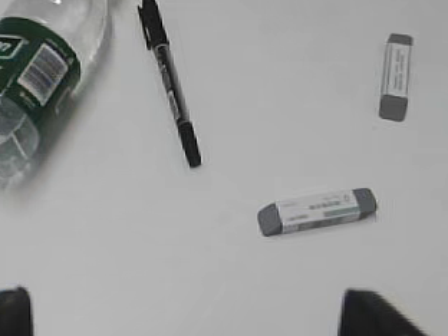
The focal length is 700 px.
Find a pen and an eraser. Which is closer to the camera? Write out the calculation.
Pen: at (170, 81), depth ~ 43.9 cm
Eraser: at (318, 211), depth ~ 38.6 cm
Compare the depths: 38.6 < 43.9
Closer: eraser
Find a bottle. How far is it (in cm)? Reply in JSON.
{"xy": [20, 69], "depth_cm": 38.0}
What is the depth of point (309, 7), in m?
0.490
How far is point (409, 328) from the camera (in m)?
0.103
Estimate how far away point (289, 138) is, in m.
0.426
